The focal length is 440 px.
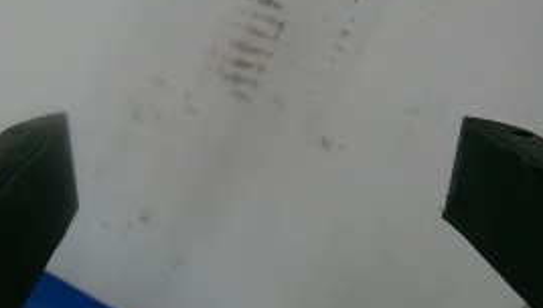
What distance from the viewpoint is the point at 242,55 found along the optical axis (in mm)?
302

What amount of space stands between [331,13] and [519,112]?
0.444 ft

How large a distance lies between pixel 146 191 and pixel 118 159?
0.106ft

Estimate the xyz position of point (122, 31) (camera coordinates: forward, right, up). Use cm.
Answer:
(30.4, -10.8, 8.9)

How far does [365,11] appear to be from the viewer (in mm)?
293

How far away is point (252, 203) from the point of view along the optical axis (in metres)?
0.320

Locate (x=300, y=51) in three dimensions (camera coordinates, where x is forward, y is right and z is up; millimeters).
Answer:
(299, 19, 70)

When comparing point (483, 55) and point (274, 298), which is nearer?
point (483, 55)

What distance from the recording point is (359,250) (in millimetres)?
321

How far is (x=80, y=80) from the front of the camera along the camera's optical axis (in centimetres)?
31.1

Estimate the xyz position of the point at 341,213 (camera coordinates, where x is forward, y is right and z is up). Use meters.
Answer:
(0.317, 0.047, -0.041)

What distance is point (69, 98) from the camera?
0.314m

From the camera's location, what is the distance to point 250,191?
0.318 metres

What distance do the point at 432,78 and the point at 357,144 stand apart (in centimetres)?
6.4

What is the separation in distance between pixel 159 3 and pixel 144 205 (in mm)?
149

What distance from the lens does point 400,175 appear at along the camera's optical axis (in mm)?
311

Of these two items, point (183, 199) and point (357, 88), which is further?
point (183, 199)

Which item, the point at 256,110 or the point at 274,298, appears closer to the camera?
the point at 256,110

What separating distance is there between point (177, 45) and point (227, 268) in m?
0.167

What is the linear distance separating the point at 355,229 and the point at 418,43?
5.20 inches

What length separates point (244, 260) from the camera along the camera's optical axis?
327 mm
